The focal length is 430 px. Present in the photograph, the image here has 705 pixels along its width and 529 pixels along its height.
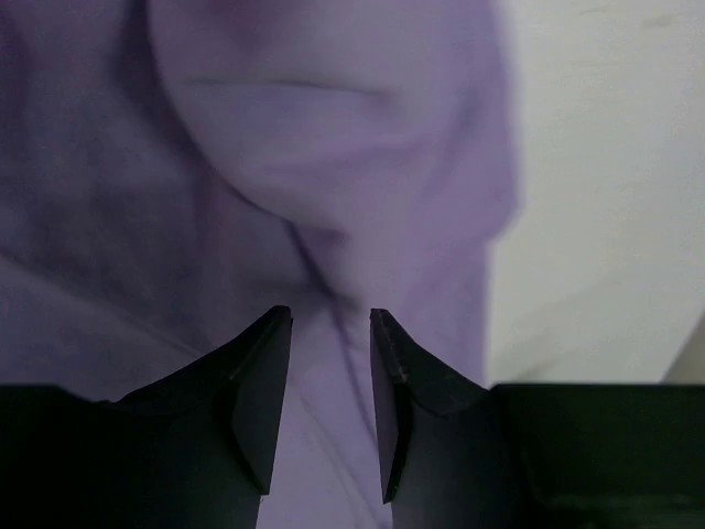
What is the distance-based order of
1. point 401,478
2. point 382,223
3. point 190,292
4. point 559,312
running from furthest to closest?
1. point 559,312
2. point 382,223
3. point 190,292
4. point 401,478

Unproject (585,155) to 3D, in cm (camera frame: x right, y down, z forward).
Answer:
(13.3, -6.2, 23.6)

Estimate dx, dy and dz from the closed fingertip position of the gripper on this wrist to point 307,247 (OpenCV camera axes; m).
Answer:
(-0.008, -0.025, 0.011)

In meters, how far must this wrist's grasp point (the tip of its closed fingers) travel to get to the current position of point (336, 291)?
0.028

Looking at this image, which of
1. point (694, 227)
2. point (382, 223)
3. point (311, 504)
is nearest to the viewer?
point (382, 223)

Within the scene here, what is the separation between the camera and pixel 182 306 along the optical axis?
15.2 cm

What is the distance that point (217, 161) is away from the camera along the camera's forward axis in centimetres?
13.3

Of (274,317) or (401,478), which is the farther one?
(274,317)

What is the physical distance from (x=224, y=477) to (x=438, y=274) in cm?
14.8

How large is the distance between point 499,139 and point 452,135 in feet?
0.092

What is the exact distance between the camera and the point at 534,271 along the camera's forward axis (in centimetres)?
27.1

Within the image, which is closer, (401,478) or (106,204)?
(401,478)

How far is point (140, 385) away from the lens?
157mm

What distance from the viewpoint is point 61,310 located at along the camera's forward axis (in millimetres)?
131

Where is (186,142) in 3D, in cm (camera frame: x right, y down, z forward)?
(-4.8, -3.8, 13.0)

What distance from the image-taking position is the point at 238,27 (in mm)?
117

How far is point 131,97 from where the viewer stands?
0.387 ft

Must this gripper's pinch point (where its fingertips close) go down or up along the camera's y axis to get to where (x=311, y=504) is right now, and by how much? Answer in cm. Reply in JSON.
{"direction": "down", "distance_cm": 12.9}

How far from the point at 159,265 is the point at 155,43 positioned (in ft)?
0.217

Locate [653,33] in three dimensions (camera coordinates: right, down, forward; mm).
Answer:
(155, -118, 215)

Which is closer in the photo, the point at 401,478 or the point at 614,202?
the point at 401,478

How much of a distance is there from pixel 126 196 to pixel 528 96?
6.63 inches

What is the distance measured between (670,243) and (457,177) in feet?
0.973

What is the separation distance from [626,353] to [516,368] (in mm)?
219

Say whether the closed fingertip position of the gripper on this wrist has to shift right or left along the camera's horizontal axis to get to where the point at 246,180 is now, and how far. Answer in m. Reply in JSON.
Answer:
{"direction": "left", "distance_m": 0.026}

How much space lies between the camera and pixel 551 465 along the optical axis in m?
0.031

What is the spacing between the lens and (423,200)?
7.06 inches
